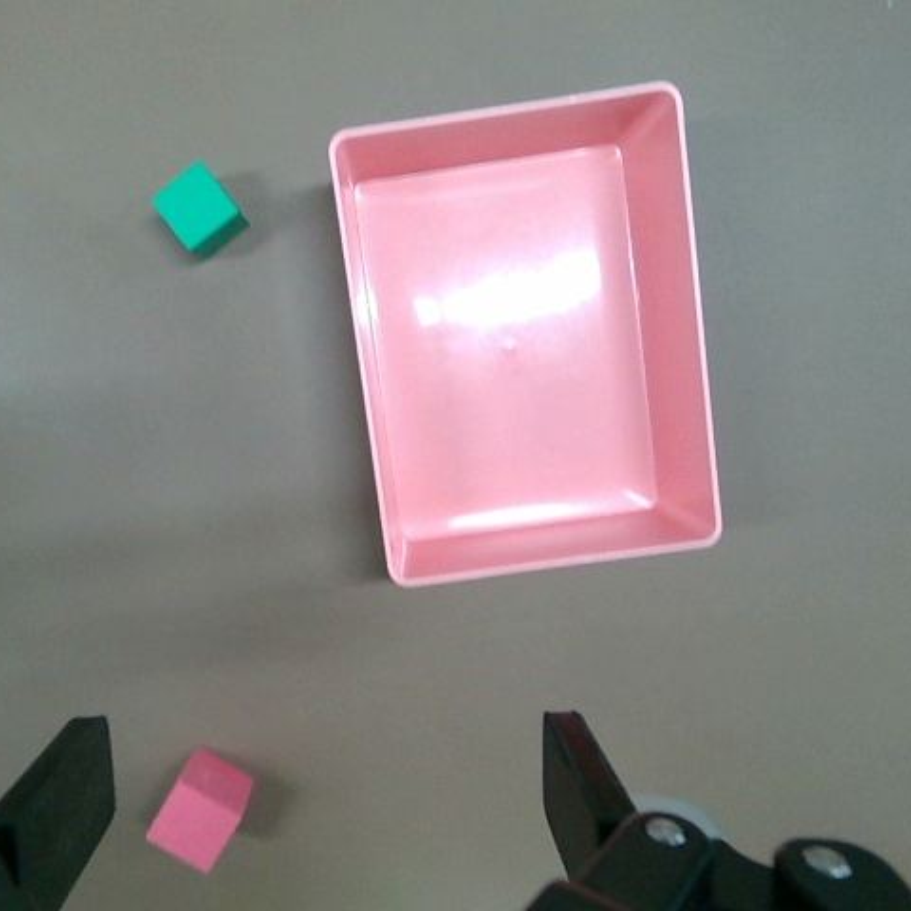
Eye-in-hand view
Does the right side of the frame lie nearer to the green cube at (x=196, y=207) than the left side does? Answer in JSON.

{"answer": "no"}

Would the pink cube at (x=202, y=815) have a bigger row number than the green cube at (x=196, y=207) in an image array where row 0 is the top? Answer in JSON.

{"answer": "yes"}

